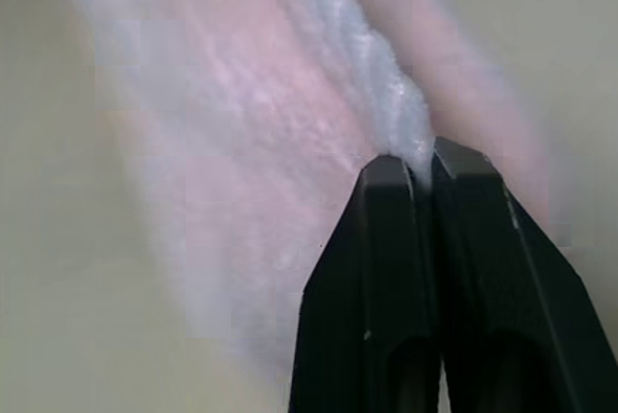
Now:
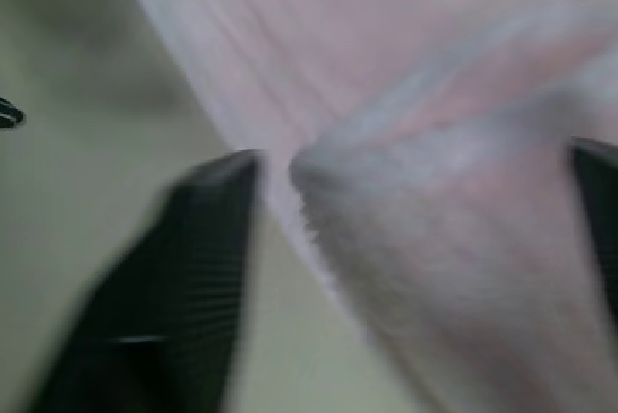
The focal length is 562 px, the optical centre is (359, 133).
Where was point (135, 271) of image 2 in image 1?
on the gripper
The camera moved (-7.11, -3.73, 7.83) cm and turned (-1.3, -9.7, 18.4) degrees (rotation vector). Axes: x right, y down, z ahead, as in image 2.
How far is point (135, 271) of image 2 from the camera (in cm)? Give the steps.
In image 1: it moves with the camera, so can't triangulate
Depth by eye ≈ 6.7 cm
